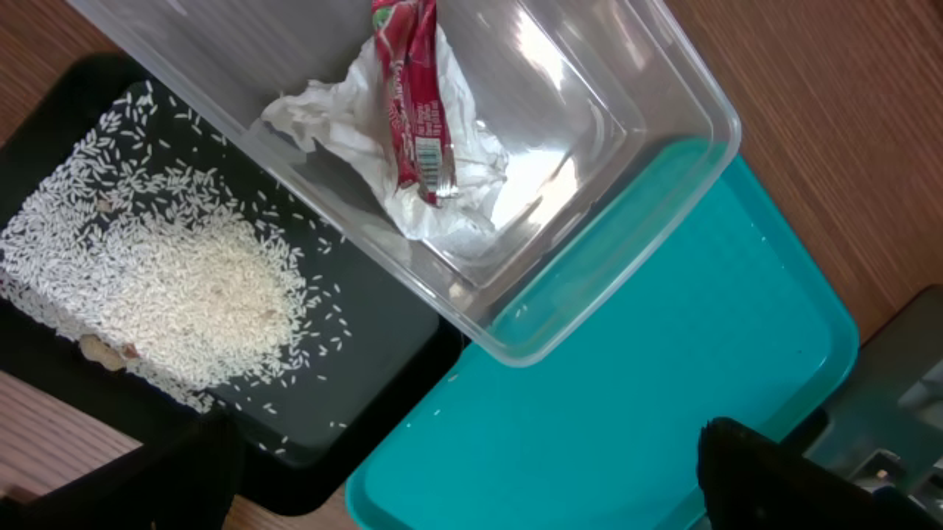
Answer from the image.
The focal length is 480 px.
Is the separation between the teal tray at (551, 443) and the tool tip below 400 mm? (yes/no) Yes.
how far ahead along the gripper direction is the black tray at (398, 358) Approx. 22.2 cm.
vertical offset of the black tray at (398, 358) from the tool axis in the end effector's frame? Down 14.8 cm.
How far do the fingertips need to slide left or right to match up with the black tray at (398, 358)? Left 5.7 cm.
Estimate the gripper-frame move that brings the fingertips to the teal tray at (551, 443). Right 6.7 cm, down 24.6 cm and forward 23.2 cm.
